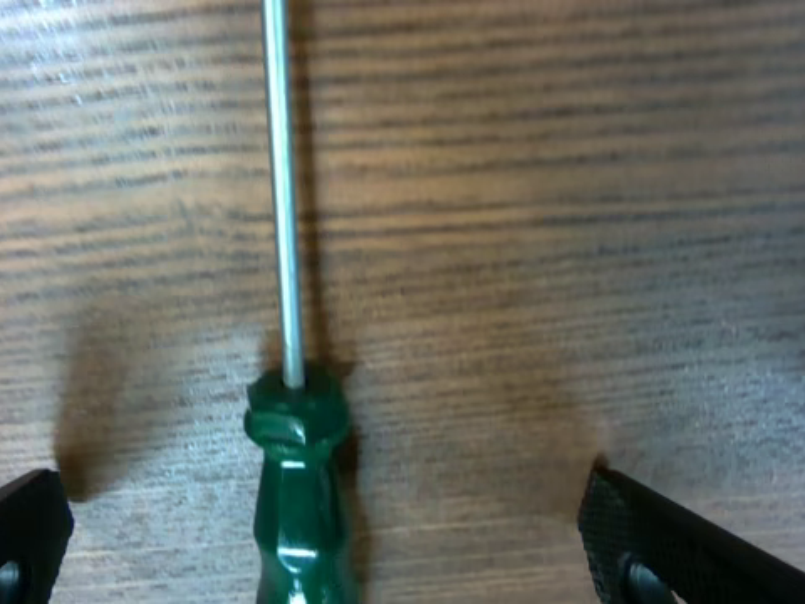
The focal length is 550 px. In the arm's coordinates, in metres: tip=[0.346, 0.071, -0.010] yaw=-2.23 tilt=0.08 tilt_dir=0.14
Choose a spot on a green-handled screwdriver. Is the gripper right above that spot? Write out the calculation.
Green-handled screwdriver: pixel (297, 421)
Spot straight below the gripper: (324, 496)
Gap right in the picture ≈ -0.003 m
Gap up in the picture ≈ 0.023 m
Picture right, in the arm's axes = (cos(yaw), sin(yaw)) = (cos(-2.23), sin(-2.23)) = (-0.612, -0.790)
Picture up, in the arm's axes = (-sin(yaw), cos(yaw)) = (0.790, -0.612)
Move = gap right × picture right + gap up × picture up = -0.003 × (-0.612, -0.790) + 0.023 × (0.790, -0.612) = (0.020, -0.012) m
Goal = tip + move = (0.346, 0.071) + (0.020, -0.012) = (0.366, 0.059) m
Distance to move = √(0.020² + (-0.012)²) = 0.023 m
Lined up (within 0.02 m)? 0.023 ≥ 0.02, so no
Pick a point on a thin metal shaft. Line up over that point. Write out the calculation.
Thin metal shaft: pixel (279, 39)
Spot straight below the gripper: (324, 496)
Gap right in the picture ≈ -0.005 m
Gap up in the picture ≈ 0.072 m
Picture right, in the arm's axes = (cos(yaw), sin(yaw)) = (cos(-2.23), sin(-2.23)) = (-0.612, -0.790)
Picture up, in the arm's axes = (-sin(yaw), cos(yaw)) = (0.790, -0.612)
Move = gap right × picture right + gap up × picture up = -0.005 × (-0.612, -0.790) + 0.072 × (0.790, -0.612) = (0.060, -0.040) m
Goal = tip + move = (0.346, 0.071) + (0.060, -0.040) = (0.406, 0.031) m
Distance to move = √(0.060² + (-0.040)²) = 0.072 m
Already lined up (within 0.02 m)? 0.072 ≥ 0.02, so no
